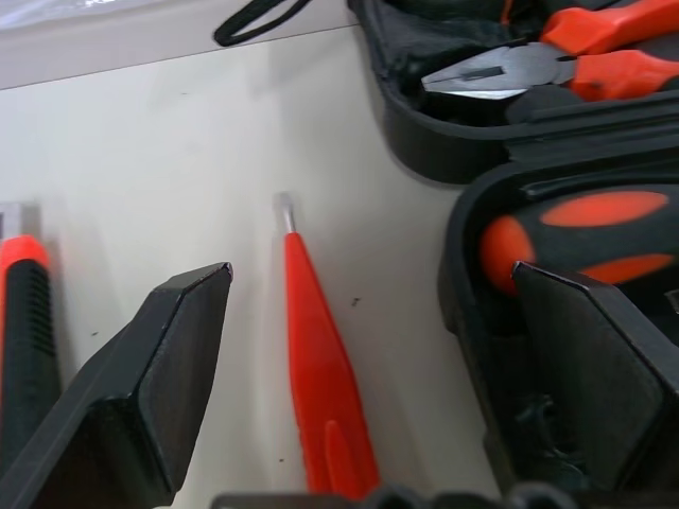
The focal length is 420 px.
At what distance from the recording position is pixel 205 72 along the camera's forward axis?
0.593ft

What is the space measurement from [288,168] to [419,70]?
0.189ft

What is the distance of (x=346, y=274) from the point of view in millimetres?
130

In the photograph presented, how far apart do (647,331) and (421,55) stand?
0.390ft

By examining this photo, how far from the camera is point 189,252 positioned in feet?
0.45

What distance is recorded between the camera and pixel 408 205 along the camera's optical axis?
0.460ft

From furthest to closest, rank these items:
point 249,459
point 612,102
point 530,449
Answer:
point 612,102 > point 249,459 > point 530,449

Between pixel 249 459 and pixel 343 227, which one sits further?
pixel 343 227

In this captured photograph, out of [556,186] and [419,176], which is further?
[419,176]

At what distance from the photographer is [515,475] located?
83 millimetres

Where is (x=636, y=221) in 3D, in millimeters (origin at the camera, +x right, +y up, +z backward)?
(77, 9, -107)

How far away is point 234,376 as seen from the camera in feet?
0.38

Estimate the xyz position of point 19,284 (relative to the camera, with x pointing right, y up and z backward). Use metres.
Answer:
(-0.096, -0.009, -0.123)

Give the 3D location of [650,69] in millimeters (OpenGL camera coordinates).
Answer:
(100, 61, -133)

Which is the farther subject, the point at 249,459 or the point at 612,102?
the point at 612,102

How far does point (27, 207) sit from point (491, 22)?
0.19 m

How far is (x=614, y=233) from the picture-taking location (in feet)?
0.35

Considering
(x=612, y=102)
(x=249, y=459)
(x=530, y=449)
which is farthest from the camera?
(x=612, y=102)

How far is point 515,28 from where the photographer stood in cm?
15.7

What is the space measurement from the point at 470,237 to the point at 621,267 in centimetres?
3.8

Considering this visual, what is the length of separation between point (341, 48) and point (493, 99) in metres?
0.08

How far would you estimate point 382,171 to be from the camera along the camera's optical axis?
149 mm
